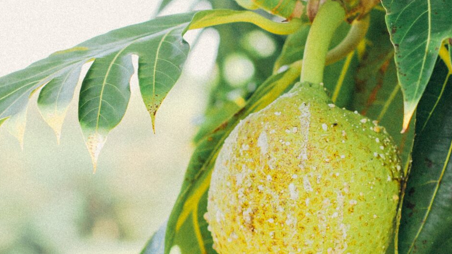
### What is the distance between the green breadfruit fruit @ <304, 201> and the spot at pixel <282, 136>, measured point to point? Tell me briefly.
The distance is about 4.7 cm.

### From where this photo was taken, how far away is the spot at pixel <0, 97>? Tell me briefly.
Maybe 54.6 cm.

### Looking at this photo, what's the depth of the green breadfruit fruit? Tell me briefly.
That's 52.4 cm.

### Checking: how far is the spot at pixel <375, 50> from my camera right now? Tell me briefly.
The spot at pixel <375, 50> sits about 73.0 cm away.

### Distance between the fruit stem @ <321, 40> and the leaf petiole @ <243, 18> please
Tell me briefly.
Just about 5.6 cm.

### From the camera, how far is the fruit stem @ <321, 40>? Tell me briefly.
Around 57.3 cm.

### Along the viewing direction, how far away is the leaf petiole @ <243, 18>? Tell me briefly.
Around 56.3 cm.

